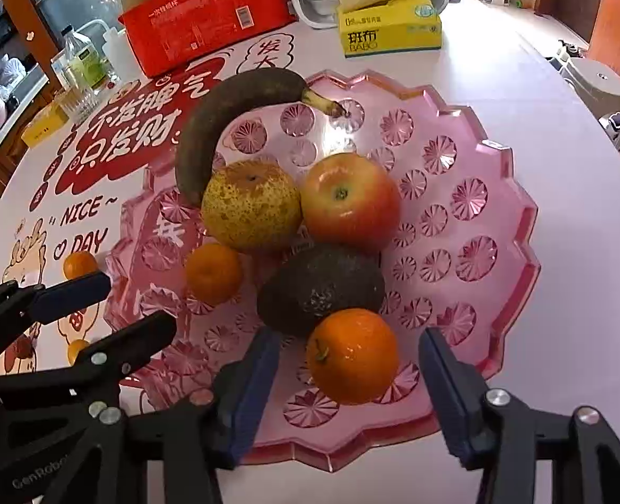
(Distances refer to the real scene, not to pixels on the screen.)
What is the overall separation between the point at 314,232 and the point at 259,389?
5.11 inches

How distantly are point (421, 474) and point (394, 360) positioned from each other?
0.10m

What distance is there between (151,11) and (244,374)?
0.59 m

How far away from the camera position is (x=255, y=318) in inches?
8.66

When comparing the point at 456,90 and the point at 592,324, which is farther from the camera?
the point at 456,90

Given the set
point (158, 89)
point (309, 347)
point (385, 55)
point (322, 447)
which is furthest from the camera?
point (158, 89)

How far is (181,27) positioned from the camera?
16.92 inches

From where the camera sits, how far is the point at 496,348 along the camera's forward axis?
0.393 feet

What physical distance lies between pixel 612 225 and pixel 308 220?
263 millimetres

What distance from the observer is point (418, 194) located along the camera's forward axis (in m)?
0.22

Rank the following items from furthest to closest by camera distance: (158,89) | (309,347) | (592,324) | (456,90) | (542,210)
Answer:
(158,89)
(456,90)
(542,210)
(592,324)
(309,347)

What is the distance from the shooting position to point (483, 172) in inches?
7.08

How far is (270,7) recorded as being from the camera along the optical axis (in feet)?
1.45

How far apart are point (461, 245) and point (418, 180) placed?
0.210 ft

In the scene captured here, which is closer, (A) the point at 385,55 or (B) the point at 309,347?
(B) the point at 309,347

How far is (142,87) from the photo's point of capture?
503 mm

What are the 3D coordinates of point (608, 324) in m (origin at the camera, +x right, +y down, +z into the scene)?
(0.217, 0.055, 0.159)

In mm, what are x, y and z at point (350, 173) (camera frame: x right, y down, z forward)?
(25, -48, 196)

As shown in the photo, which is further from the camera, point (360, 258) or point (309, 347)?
point (360, 258)

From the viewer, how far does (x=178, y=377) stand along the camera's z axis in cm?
16.3

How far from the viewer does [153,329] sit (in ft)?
0.43

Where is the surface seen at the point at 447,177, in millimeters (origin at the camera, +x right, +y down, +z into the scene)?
(94, -52, 204)

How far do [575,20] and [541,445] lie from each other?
3172mm
